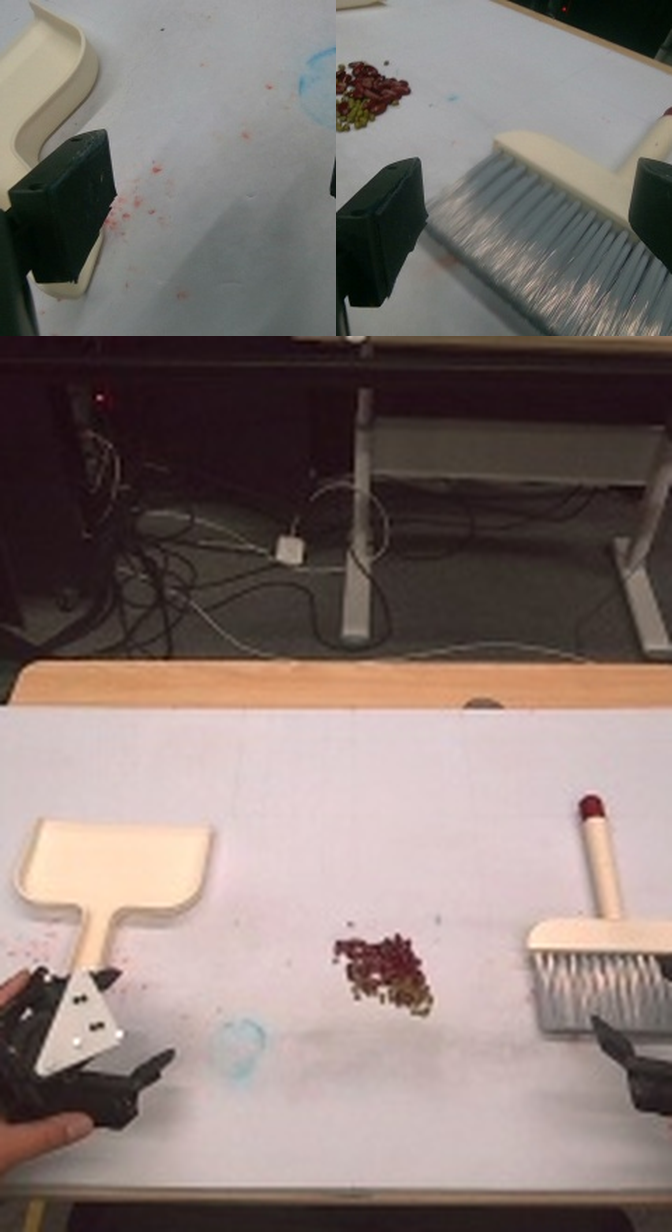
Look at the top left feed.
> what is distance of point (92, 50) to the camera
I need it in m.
0.189 m
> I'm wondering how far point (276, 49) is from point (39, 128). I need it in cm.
13.3 cm
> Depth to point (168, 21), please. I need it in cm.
19.3 cm
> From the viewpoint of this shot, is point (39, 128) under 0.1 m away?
no
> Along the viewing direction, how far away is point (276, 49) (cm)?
15.4 cm
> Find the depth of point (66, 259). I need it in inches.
3.1 in
